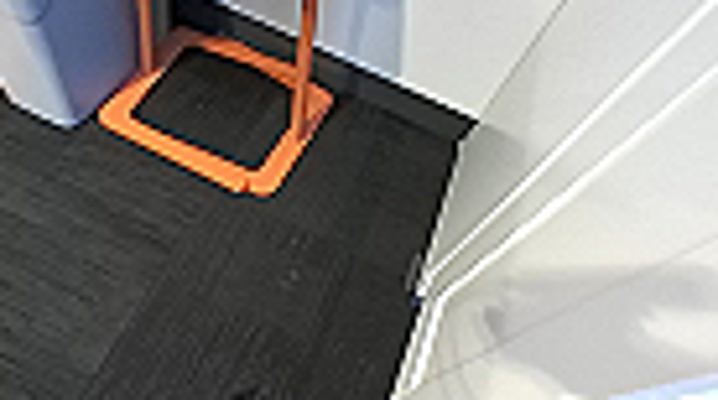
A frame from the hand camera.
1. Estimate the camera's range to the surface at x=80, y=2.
The surface at x=80, y=2 sits about 89.5 centimetres away.
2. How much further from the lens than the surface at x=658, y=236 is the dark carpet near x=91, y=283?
The dark carpet near x=91, y=283 sits 50.1 centimetres further back.
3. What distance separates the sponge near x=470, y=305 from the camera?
The camera can't see the sponge from here.
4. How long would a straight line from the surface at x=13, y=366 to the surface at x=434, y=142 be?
Estimated: 114.8 centimetres.
